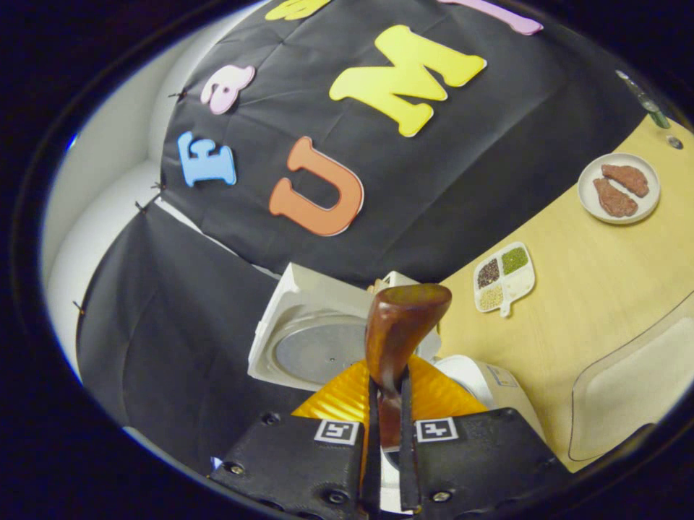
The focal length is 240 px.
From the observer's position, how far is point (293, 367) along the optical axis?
10.23 inches

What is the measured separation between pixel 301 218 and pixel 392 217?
0.295 metres

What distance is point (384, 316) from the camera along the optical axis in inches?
3.20

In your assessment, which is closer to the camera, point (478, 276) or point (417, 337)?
point (417, 337)

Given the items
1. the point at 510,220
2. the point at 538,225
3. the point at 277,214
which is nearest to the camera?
the point at 538,225

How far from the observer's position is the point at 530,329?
300 millimetres

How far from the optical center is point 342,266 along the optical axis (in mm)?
798

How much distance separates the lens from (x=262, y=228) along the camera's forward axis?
786 millimetres

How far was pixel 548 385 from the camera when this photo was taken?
0.197 metres

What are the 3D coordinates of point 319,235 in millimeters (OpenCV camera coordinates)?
(-90, -92, 753)

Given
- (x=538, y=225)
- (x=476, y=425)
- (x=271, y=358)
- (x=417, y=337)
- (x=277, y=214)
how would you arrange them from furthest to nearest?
(x=277, y=214)
(x=538, y=225)
(x=271, y=358)
(x=417, y=337)
(x=476, y=425)

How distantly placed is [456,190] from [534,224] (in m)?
0.228

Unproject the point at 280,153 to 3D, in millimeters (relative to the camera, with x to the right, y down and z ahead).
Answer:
(-217, -370, 629)

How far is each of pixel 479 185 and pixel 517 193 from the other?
0.109 metres

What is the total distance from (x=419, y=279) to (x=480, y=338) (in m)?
0.350

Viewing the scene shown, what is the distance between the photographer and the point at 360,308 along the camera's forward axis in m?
0.203

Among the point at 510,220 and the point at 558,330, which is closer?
the point at 558,330

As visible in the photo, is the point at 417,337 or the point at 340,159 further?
the point at 340,159

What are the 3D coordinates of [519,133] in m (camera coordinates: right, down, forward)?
(0.392, -0.357, 0.357)

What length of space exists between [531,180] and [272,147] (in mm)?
750

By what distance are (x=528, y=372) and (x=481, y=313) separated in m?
0.211

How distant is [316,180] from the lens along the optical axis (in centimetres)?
65.3

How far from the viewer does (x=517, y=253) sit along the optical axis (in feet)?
1.380
